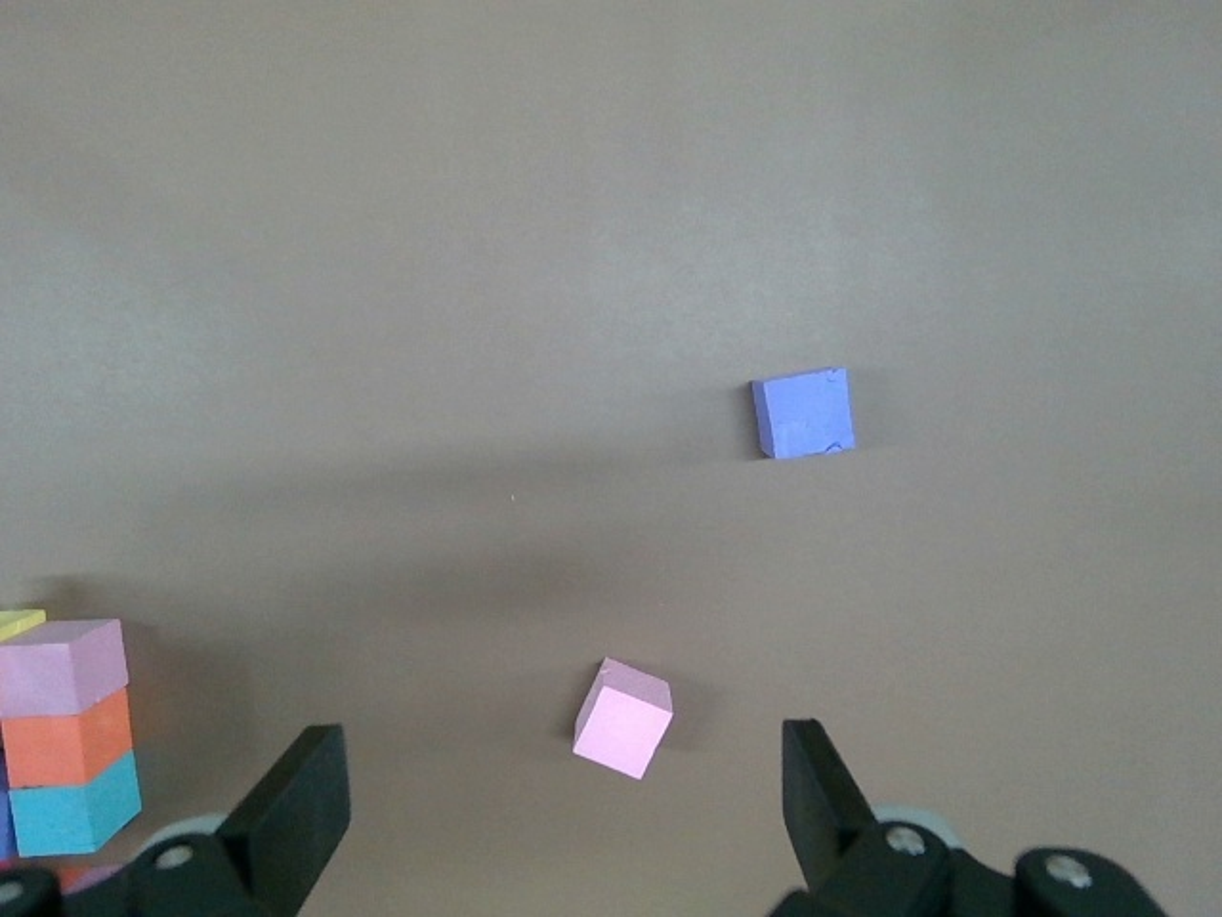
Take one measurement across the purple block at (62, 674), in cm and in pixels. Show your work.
Physical size ≈ 7.8 cm
Edges: (60, 621), (64, 713)
Size in the image = √((64 − 60)² + (713 − 621)²) = 92 px
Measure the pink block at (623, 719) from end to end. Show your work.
Physical size ≈ 7.6 cm
Edges: (604, 766), (642, 674)
Size in the image = √((642 − 604)² + (766 − 674)²) = 100 px
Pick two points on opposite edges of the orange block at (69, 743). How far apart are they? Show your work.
Physical size ≈ 5.8 cm
Edges: (62, 716), (80, 784)
Size in the image = √((80 − 62)² + (784 − 716)²) = 70 px
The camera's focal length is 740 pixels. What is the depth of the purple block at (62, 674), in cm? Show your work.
Depth = focal length × physical size / size in the image = 740 × 7.8 / 92 = 62.7 cm
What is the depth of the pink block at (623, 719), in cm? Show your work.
Depth = focal length × physical size / size in the image = 740 × 7.6 / 100 = 56.2 cm
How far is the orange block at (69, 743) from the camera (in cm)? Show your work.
Depth = focal length × physical size / size in the image = 740 × 5.8 / 70 = 61.3 cm
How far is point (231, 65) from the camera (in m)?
0.573
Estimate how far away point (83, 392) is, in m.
0.607
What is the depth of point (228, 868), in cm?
10.0
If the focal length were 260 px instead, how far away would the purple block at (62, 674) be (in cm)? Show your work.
Depth = focal length × physical size / size in the image = 260 × 7.8 / 92 = 22.0 cm
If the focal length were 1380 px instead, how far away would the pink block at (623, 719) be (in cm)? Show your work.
Depth = focal length × physical size / size in the image = 1380 × 7.6 / 100 = 104.9 cm
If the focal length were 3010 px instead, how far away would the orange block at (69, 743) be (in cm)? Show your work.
Depth = focal length × physical size / size in the image = 3010 × 5.8 / 70 = 249.4 cm
